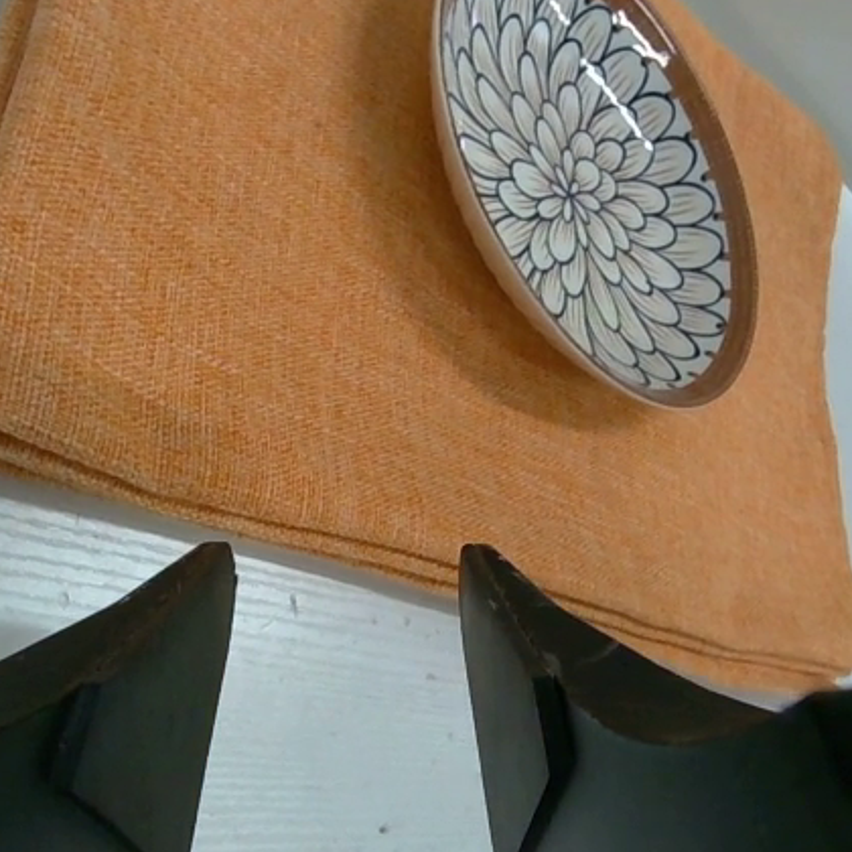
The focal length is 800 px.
> Given that the plate at [593, 171] won't move, must the orange cloth at [209, 301] go left or right to reach it?
right
> Up or down: where is the plate at [593, 171] in the image relative to the orange cloth at [209, 301]?
up
> to bring the plate at [593, 171] to the orange cloth at [209, 301], closer to camera or farther from camera?
closer
